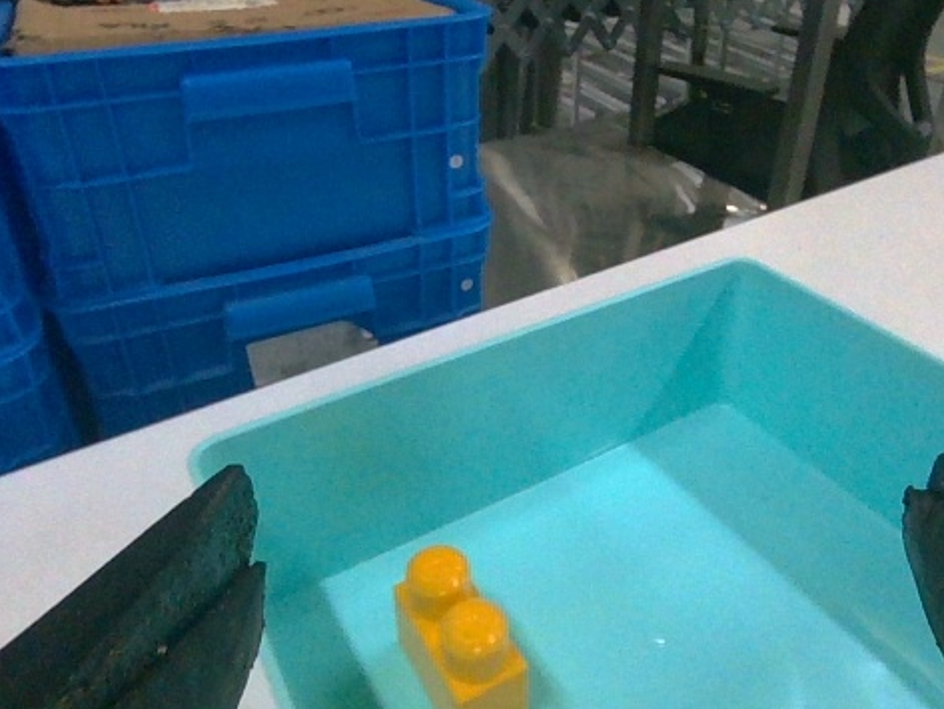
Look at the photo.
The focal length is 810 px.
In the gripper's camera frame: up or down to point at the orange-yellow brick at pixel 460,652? Down.
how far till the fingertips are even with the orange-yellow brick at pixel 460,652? Approx. 11.3 cm.
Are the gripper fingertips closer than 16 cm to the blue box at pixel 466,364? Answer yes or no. No.
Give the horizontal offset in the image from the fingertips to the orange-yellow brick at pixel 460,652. 3.1 cm left.
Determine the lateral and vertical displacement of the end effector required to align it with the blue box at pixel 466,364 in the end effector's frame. 3.4 cm left, then 15.4 cm down.
